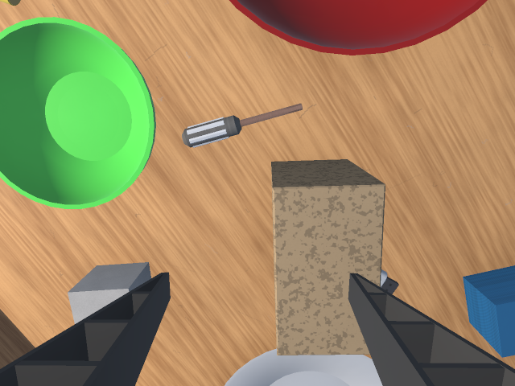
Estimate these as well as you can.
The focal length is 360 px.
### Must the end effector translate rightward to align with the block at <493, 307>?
yes

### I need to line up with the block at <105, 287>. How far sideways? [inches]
It's 4.1 inches to the left.

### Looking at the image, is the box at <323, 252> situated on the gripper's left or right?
Hmm, right.

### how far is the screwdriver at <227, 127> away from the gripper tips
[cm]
The fingertips are 11.2 centimetres from the screwdriver at <227, 127>.

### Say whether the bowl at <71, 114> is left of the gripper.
yes

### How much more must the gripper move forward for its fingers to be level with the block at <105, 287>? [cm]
Around 6.4 centimetres forward.

